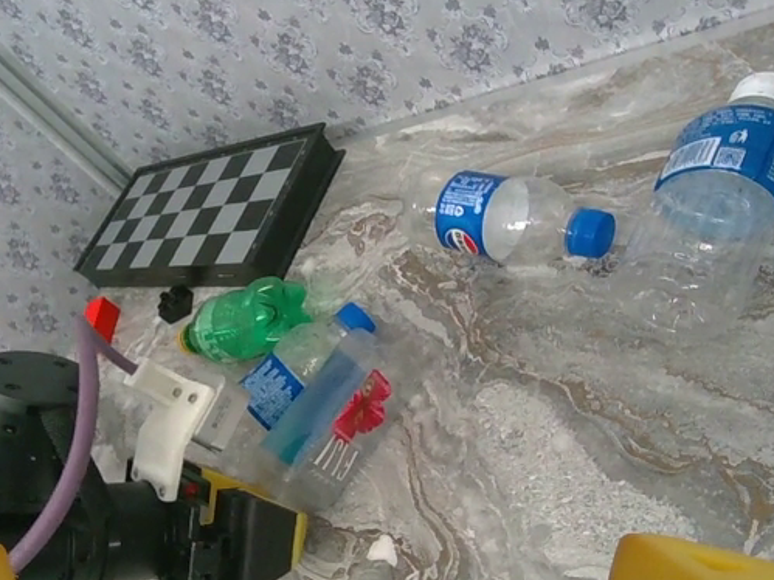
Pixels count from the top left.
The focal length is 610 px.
- If we want the yellow-capped green bottle seen at (236, 324) and the round blue cap seen at (591, 227) less likely to touch, which way should the yellow-capped green bottle seen at (236, 324) be nudged sideways in the picture, left or right?
(A) right
(B) left
- B
- If a sheet slid horizontally across the camera's lens and covered the round blue cap seen at (591, 227) before the yellow-capped green bottle seen at (236, 324), which side did it come in from, left or right?
(A) left
(B) right
- B
